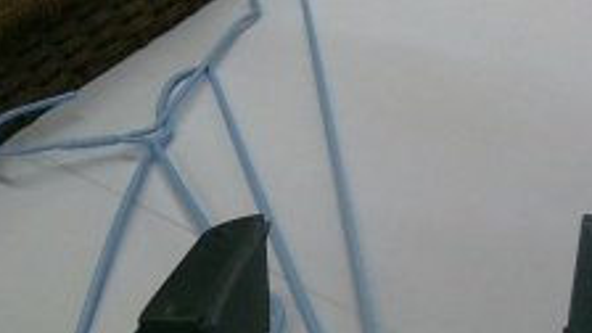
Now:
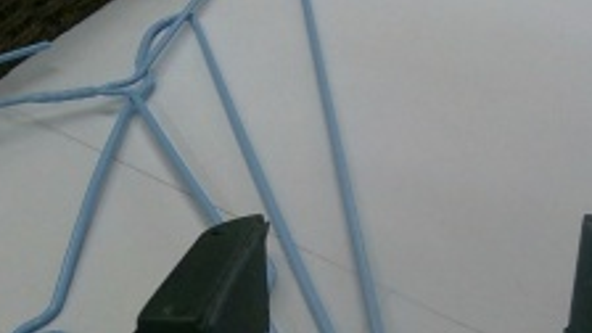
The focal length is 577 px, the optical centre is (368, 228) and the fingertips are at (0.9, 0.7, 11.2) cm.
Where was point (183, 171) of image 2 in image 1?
[198, 215]
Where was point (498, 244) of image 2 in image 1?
[496, 287]
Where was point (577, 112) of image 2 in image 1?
[569, 163]
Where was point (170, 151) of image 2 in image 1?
[187, 196]
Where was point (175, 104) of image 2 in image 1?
[192, 151]
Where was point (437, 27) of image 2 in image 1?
[438, 83]
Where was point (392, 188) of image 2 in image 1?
[395, 235]
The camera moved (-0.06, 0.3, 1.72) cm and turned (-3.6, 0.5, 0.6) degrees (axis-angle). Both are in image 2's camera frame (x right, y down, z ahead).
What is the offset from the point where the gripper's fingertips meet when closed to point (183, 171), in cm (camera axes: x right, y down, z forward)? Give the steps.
Match in image 1: (198, 215)
Lens distortion: small
With the camera's turn undone = (198, 215) rotated by (3.6, -0.5, -0.6) degrees = (192, 180)
Disparity in x = 192 − 183 = 9 px, too small to triangulate
Depth by eye ≈ 26.8 cm
Right of the camera = (x − centre x) × depth / focal length = (183 − 368) × 26.8 / 577 = -8.6 cm
Down from the camera = (y − centre y) × depth / focal length = (171 − 228) × 26.8 / 577 = -2.6 cm
From the fingertips = (right, down, depth) − fingertips = (-8.6, -2.6, 26.8) − (0.9, 0.7, 11.2) = (-9.5, -3.3, 15.6) cm
If I closed now, would that point be between the fingertips? no
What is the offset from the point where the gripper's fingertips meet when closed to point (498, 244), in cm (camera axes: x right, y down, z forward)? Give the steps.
Match in image 1: (496, 287)
Lens distortion: small
With the camera's turn undone = (496, 287) rotated by (3.6, -0.5, -0.6) degrees = (491, 249)
Disparity in x = 491 − 498 = -7 px, too small to triangulate
Depth by eye ≈ 22.1 cm
Right of the camera = (x − centre x) × depth / focal length = (498 − 368) × 22.1 / 577 = 5.0 cm
Down from the camera = (y − centre y) × depth / focal length = (244 − 228) × 22.1 / 577 = 0.6 cm
From the fingertips = (right, down, depth) − fingertips = (5.0, 0.6, 22.1) − (0.9, 0.7, 11.2) = (4.1, -0.1, 10.9) cm
If I closed now, would that point be between the fingertips? no
